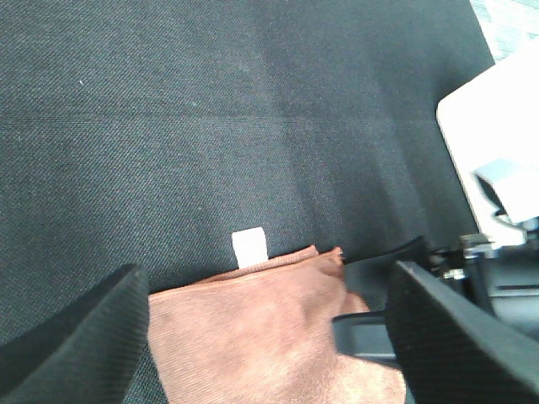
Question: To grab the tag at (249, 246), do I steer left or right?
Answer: Left.

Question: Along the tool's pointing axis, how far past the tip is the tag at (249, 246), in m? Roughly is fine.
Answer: 0.18 m.

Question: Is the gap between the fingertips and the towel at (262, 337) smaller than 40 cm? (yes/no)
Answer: Yes.

